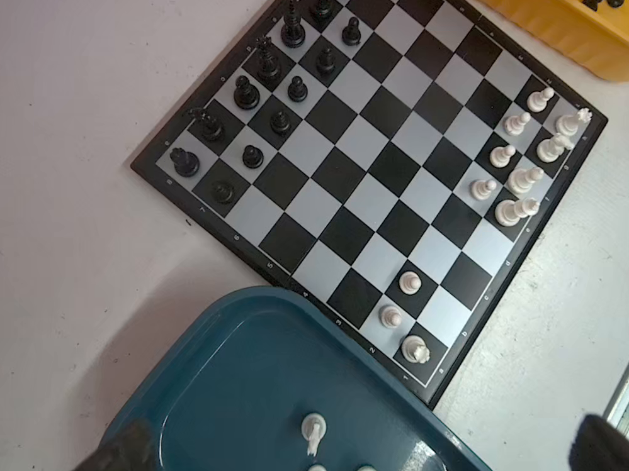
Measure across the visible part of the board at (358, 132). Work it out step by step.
Physical size: about 28.3 cm
Edges: (241, 37), (519, 263)
Size in the image = sqrt((519 - 241)^2 + (263 - 37)^2) = 358 px
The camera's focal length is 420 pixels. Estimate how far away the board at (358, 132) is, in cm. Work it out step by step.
Depth = focal length * physical size / size in the image = 420 * 28.3 / 358 = 33.2 cm
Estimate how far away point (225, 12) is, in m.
0.361
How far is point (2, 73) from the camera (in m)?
0.331
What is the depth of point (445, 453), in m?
0.311
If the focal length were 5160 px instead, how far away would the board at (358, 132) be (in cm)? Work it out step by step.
Depth = focal length * physical size / size in the image = 5160 * 28.3 / 358 = 407.9 cm
